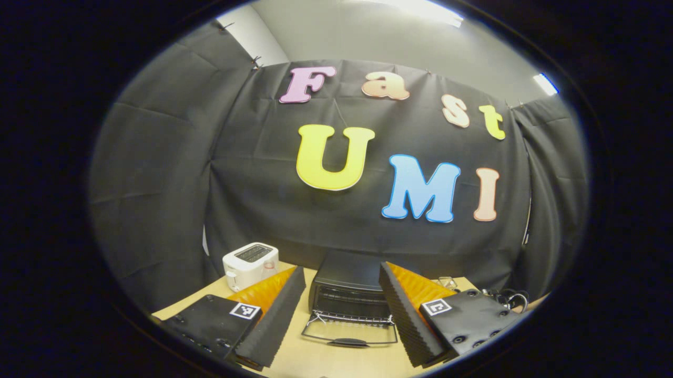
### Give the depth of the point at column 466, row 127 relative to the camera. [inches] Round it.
roughly 25 in

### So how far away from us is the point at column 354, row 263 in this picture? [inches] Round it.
roughly 21 in

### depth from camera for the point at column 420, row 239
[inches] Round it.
roughly 27 in

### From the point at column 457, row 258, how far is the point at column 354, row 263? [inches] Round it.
roughly 24 in

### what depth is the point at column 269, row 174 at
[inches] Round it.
roughly 30 in

